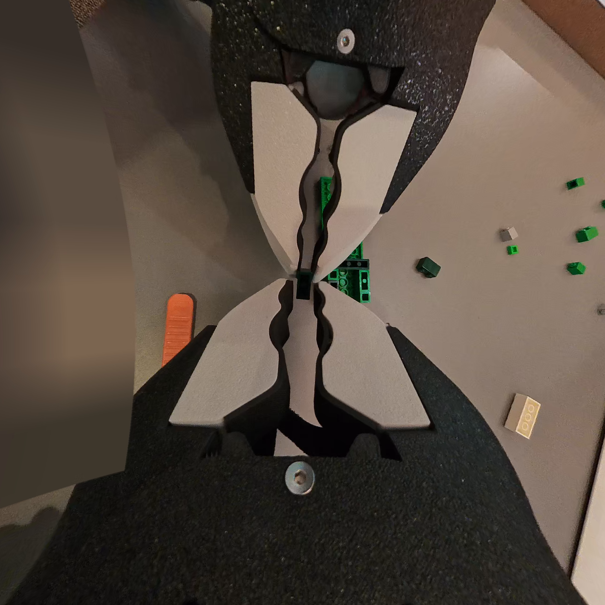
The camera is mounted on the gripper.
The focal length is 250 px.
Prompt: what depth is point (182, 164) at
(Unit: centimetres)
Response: 17.6 cm

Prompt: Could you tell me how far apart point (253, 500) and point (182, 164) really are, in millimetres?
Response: 199 mm

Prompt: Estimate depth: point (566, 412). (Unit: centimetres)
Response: 24.2 cm

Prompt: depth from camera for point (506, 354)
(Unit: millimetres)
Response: 230 mm

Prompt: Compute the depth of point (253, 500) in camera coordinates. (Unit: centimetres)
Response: 4.6 cm

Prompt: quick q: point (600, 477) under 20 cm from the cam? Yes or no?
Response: No

